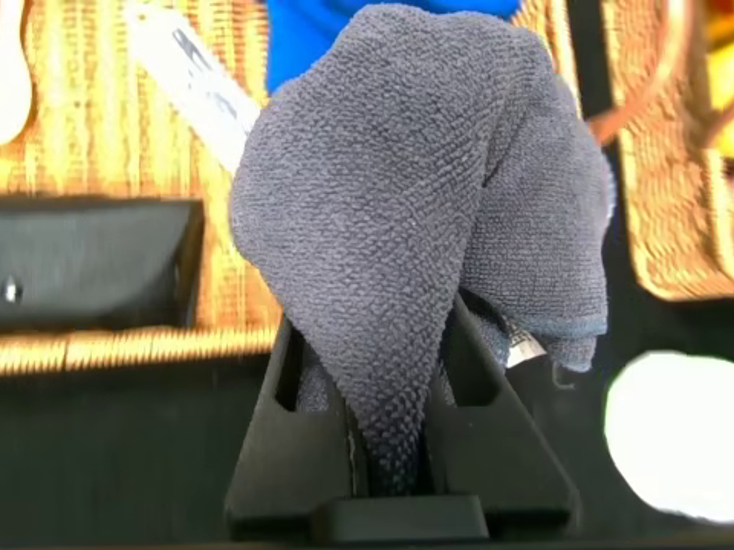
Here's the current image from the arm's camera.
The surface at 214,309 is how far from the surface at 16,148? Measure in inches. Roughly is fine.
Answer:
6 in.
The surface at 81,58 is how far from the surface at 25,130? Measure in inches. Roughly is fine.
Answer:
2 in.
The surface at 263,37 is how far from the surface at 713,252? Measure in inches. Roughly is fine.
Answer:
12 in.
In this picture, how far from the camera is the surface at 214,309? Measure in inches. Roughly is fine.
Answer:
11 in.
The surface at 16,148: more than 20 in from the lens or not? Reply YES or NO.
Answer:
NO.
